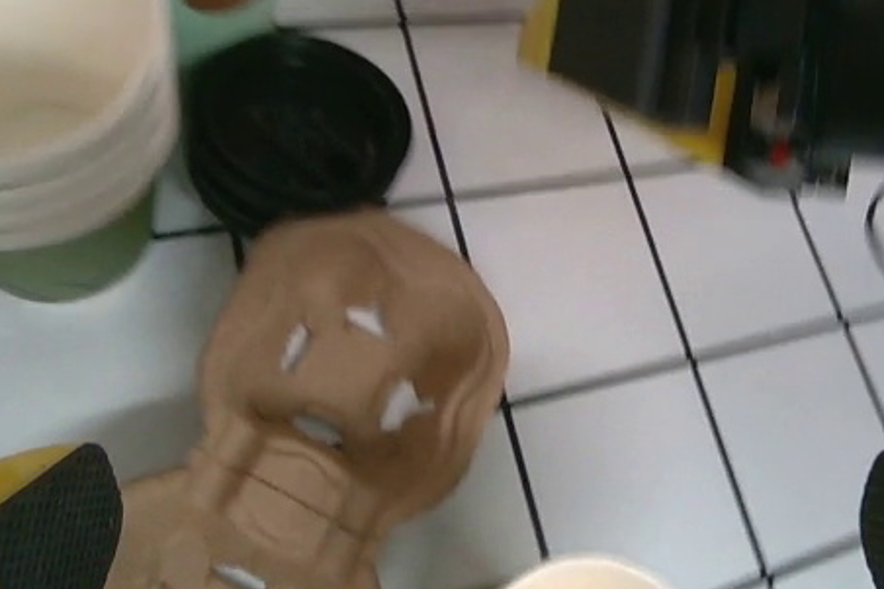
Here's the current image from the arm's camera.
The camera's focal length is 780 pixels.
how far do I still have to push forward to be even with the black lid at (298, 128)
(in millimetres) 237
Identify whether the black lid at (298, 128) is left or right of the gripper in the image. left
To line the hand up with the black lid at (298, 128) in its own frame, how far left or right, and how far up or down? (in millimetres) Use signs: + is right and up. [-79, -45]
